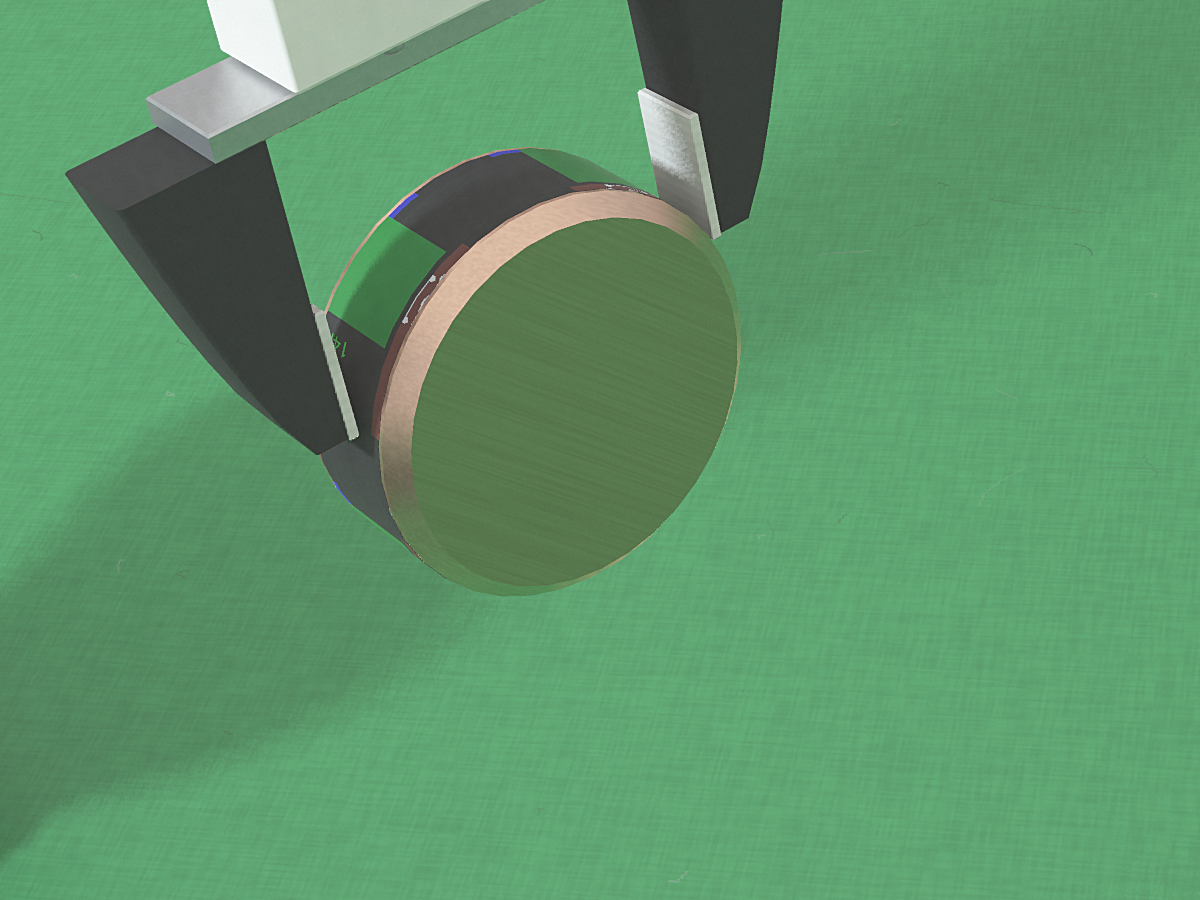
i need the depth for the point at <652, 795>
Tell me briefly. The point at <652, 795> appears at a camera distance of 31.6 inches.
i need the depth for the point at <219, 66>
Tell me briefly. The point at <219, 66> appears at a camera distance of 21.6 inches.
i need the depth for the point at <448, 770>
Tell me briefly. The point at <448, 770> appears at a camera distance of 32.3 inches.
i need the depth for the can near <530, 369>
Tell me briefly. The can near <530, 369> appears at a camera distance of 22.9 inches.
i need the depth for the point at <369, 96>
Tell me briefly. The point at <369, 96> appears at a camera distance of 44.1 inches.
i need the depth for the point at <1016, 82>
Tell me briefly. The point at <1016, 82> appears at a camera distance of 42.0 inches.
